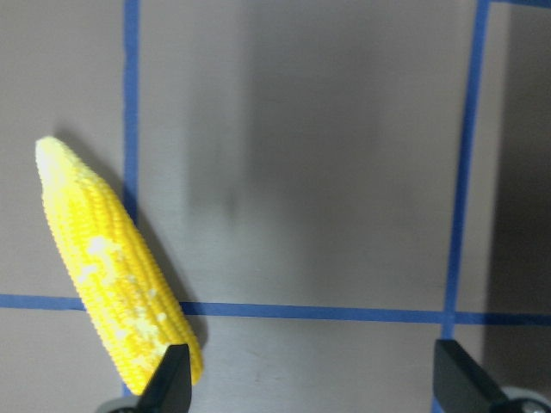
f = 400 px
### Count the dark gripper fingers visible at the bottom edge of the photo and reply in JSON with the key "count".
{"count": 2}

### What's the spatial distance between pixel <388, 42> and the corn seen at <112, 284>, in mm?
246

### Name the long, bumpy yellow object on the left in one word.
Corn

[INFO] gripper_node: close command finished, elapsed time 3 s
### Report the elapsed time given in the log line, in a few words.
3 seconds

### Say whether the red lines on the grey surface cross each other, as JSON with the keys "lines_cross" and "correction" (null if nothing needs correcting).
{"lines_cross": true, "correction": "The lines on the surface are blue, not red."}

